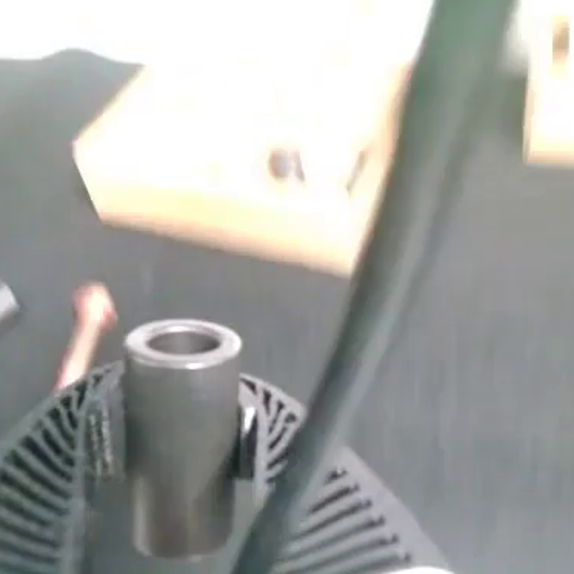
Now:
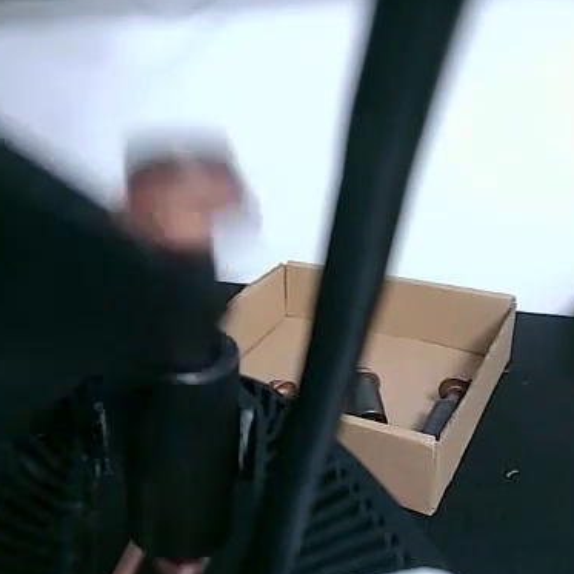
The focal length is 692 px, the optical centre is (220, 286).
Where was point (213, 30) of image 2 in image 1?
out of view
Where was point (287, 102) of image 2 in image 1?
out of view
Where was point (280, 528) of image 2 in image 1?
on the gripper
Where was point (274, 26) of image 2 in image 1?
out of view
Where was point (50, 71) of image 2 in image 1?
out of view
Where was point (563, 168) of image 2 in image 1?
out of view
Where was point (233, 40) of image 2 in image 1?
out of view
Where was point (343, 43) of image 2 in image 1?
out of view
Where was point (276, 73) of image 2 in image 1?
out of view
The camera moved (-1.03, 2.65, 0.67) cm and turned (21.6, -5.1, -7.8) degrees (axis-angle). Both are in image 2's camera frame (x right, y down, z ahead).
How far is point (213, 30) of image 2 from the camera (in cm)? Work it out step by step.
In image 1: out of view, so can't triangulate
Estimated depth ≈ 48.8 cm
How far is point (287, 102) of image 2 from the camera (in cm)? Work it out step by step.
In image 1: out of view, so can't triangulate
Estimated depth ≈ 48.7 cm
